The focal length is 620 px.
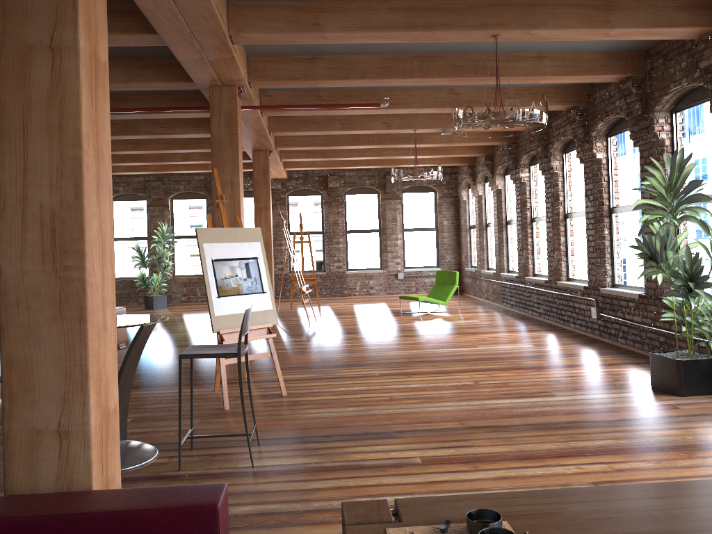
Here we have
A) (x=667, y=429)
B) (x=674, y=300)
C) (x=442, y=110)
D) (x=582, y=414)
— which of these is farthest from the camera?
(x=442, y=110)

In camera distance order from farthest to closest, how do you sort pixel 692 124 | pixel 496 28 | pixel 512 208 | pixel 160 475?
pixel 512 208 > pixel 692 124 > pixel 496 28 > pixel 160 475

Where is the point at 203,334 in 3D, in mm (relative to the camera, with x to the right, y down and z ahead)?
(-2475, 1550, 9988)

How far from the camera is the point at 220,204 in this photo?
19.0 feet

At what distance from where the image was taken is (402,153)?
492 inches

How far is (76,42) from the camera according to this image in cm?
208

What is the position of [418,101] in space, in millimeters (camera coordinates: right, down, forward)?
(826, -1804, 8088)

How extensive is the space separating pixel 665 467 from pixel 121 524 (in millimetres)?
3112

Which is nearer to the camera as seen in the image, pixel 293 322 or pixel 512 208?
pixel 293 322

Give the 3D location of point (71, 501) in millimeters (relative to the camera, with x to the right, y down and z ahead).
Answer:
(-888, 821, 1922)

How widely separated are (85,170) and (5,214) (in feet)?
0.98

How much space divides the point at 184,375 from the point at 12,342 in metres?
4.87

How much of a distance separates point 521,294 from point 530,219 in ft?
4.57

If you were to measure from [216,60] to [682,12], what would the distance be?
4.08 m

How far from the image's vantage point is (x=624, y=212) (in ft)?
25.4

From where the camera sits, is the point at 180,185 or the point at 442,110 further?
the point at 180,185

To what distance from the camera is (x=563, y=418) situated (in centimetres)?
467

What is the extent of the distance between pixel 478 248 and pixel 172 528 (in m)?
12.8

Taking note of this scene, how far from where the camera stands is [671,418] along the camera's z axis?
457 centimetres

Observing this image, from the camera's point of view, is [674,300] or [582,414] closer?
[582,414]

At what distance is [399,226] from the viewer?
15.9m

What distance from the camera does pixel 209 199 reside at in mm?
15537

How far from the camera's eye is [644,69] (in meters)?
6.77
